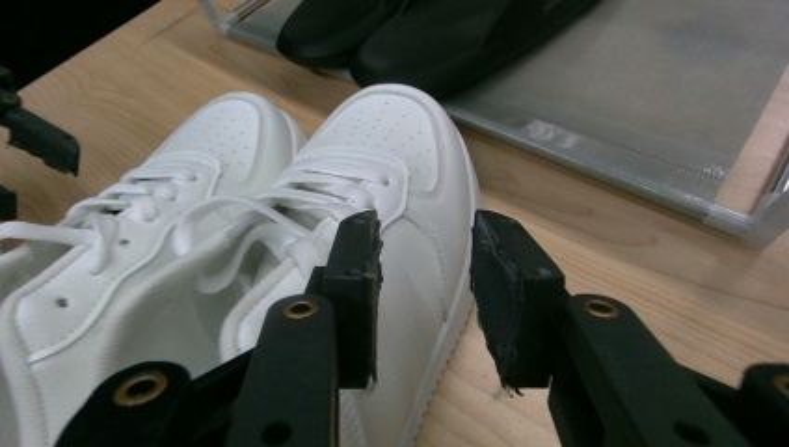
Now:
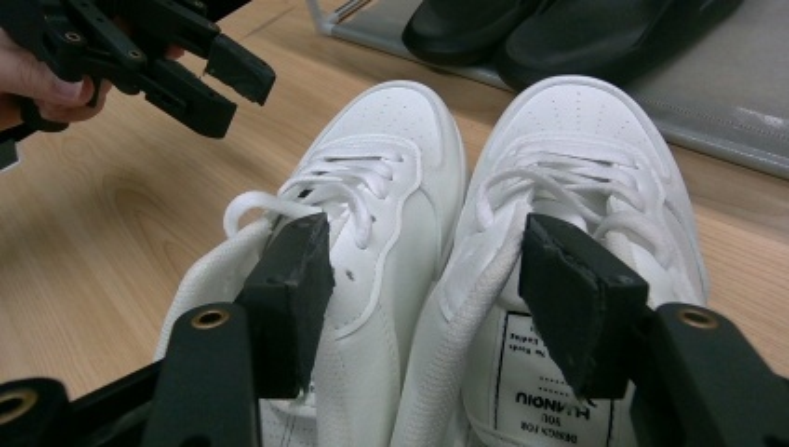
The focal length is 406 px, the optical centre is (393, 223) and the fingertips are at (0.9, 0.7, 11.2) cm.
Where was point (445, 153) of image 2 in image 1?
[258, 167]
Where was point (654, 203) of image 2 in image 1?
[384, 219]
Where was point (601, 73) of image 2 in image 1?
[442, 75]
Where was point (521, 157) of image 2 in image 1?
[282, 177]
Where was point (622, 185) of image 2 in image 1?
[349, 205]
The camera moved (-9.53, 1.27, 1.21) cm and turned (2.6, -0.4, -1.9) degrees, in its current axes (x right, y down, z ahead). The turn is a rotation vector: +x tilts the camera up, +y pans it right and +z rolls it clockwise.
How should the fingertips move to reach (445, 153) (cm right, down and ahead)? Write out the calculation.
In image 1: (258, 167)
Lens distortion: small
Without the rotation = (258, 167) rotated by (-2.6, 0.4, 1.9) degrees = (263, 181)
Shift in x = 263 - 445 = -182 px
Pixels from centre = 263 - 393 = -130 px
Depth = (focal length * move right - pixels from centre * move ahead) / shift = (406 * (-9.53) - (-130) * 1.21) / (-182) = (-3869.18 - (-157.3)) / (-182) = -3711.88 / (-182) = 20.4 cm
Right of the camera = (x - centre x) * depth / focal length = (445 - 393) * 20.4 / 406 = 2.6 cm
Down from the camera = (y - centre y) * depth / focal length = (153 - 223) * 20.4 / 406 = -3.5 cm
From the fingertips = (right, down, depth) - fingertips = (2.6, -3.5, 20.4) - (0.9, 0.7, 11.2) = (1.7, -4.2, 9.2) cm
If I closed now, would that point be between the fingertips? no
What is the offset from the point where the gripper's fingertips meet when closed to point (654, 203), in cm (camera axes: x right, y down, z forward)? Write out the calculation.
In image 1: (384, 219)
Lens distortion: small
Without the rotation = (384, 219) rotated by (-2.6, 0.4, 1.9) degrees = (387, 237)
Shift in x = 387 - 654 = -267 px
Pixels from centre = 387 - 393 = -6 px
Depth = (focal length * move right - pixels from centre * move ahead) / shift = (406 * (-9.53) - (-6) * 1.21) / (-267) = (-3869.18 - (-7.26)) / (-267) = -3861.92 / (-267) = 14.5 cm
Right of the camera = (x - centre x) * depth / focal length = (654 - 393) * 14.5 / 406 = 9.3 cm
Down from the camera = (y - centre y) * depth / focal length = (203 - 223) * 14.5 / 406 = -0.7 cm
From the fingertips = (right, down, depth) - fingertips = (9.3, -0.7, 14.5) - (0.9, 0.7, 11.2) = (8.4, -1.4, 3.3) cm
If I closed now, would that point be between the fingertips? no
